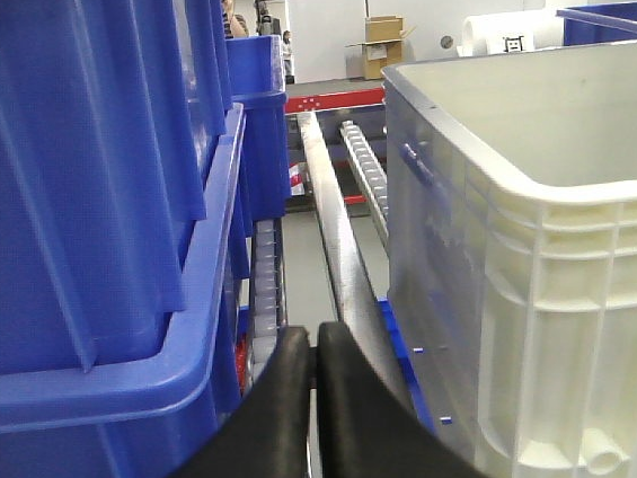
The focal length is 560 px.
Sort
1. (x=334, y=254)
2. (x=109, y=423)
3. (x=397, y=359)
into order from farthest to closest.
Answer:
(x=334, y=254) → (x=397, y=359) → (x=109, y=423)

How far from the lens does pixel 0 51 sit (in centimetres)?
16.6

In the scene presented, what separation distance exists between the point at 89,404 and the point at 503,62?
1.245 ft

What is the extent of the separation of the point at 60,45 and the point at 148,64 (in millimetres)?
88

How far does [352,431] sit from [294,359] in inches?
1.09

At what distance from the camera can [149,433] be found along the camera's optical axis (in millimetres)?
230

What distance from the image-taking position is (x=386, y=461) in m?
0.070

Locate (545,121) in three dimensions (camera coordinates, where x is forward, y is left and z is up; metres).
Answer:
(0.461, -0.187, 0.097)

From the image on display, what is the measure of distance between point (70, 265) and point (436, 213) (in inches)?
8.13

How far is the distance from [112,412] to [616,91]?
1.442 feet

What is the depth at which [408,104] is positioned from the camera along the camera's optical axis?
0.353m

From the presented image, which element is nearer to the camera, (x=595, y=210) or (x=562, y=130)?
(x=595, y=210)

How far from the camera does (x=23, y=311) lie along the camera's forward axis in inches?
8.18

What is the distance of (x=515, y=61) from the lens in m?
0.436

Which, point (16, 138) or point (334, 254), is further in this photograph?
point (334, 254)

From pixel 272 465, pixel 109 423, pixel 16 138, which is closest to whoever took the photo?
pixel 272 465

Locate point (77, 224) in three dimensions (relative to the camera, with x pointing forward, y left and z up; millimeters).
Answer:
(197, 85, 5)

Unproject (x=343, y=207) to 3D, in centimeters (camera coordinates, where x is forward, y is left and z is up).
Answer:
(68.1, -3.0, 3.8)

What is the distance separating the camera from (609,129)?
46.8cm

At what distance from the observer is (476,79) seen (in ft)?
1.444

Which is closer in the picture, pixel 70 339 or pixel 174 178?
pixel 70 339

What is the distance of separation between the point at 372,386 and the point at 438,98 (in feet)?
1.273

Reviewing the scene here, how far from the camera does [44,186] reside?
18.9cm
